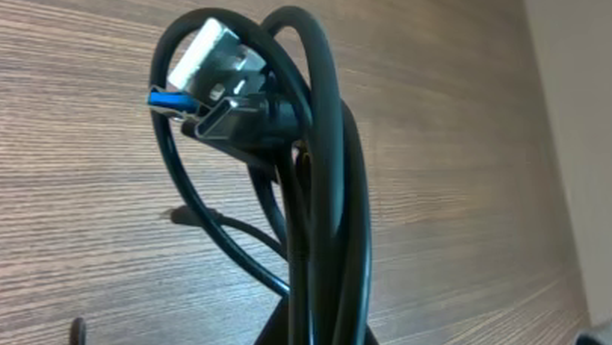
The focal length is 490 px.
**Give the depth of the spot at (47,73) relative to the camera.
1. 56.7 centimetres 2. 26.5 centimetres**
2

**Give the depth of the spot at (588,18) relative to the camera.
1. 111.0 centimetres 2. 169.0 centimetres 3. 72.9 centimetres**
3

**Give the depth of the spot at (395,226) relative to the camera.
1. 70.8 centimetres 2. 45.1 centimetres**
2

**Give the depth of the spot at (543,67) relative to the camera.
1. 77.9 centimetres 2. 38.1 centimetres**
1

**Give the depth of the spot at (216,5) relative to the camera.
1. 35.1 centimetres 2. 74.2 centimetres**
1

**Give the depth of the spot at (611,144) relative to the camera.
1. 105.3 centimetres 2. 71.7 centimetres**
2

